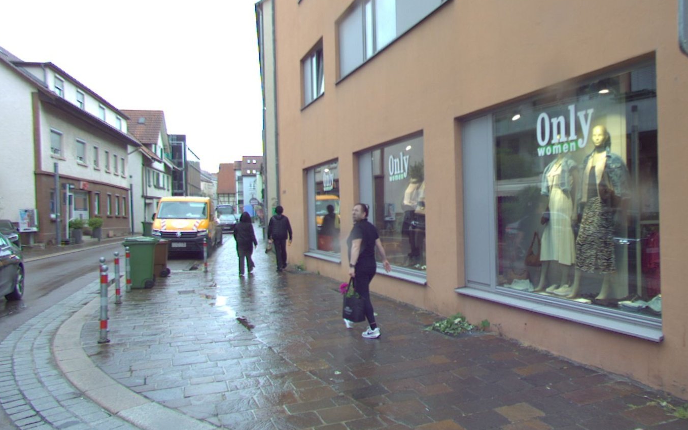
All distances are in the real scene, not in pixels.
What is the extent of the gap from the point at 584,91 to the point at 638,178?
45.7 inches

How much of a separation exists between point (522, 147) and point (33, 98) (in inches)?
1013

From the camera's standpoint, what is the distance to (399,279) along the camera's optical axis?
8239mm

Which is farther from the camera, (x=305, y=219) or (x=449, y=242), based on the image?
(x=305, y=219)

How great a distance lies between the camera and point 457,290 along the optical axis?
6.49 metres

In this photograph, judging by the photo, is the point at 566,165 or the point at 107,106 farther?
the point at 107,106

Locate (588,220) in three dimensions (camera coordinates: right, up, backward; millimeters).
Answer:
(2707, -57, -5375)

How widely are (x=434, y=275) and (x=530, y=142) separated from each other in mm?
2229

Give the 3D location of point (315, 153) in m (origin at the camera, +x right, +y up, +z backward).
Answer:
(-0.66, 1.46, -12.58)

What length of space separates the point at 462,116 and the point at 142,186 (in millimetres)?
42925

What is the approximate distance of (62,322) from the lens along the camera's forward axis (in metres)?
7.85

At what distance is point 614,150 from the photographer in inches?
199

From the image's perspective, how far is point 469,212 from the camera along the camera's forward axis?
21.4 feet

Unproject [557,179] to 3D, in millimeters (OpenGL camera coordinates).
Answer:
(2476, 399, -5640)

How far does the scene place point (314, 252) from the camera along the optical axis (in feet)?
43.8

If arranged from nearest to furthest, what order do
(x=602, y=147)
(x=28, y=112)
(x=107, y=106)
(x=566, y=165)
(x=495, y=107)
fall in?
(x=602, y=147), (x=566, y=165), (x=495, y=107), (x=28, y=112), (x=107, y=106)

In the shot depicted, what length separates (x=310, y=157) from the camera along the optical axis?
13.1 meters

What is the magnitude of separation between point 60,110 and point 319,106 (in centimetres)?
2008

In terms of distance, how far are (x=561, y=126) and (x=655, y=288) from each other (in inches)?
79.9

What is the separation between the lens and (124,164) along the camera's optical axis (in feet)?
131

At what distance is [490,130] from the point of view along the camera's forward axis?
608cm

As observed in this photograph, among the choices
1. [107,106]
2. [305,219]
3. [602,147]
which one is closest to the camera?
[602,147]

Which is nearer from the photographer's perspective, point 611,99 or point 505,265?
point 611,99
